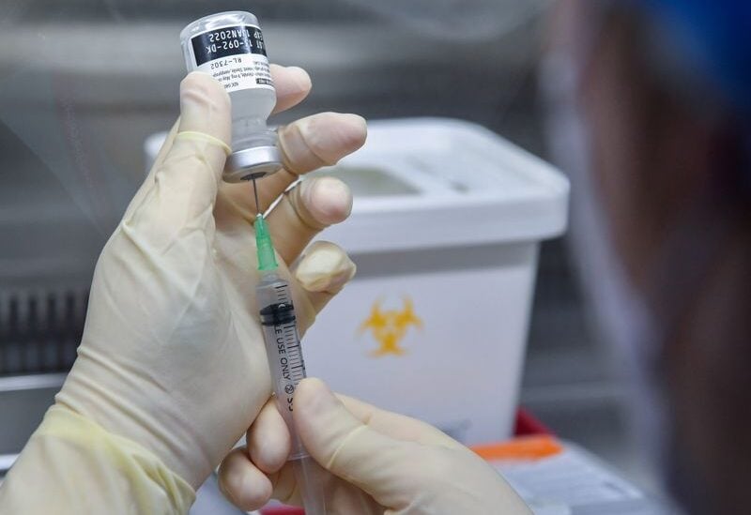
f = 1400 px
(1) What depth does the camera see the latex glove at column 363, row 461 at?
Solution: Approximately 48.8 centimetres.
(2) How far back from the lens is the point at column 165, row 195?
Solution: Approximately 47.2 centimetres.
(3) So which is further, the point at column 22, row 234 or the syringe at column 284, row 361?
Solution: The point at column 22, row 234.
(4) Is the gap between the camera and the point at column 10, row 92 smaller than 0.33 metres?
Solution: No.
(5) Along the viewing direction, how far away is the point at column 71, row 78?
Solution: Approximately 71.4 centimetres.
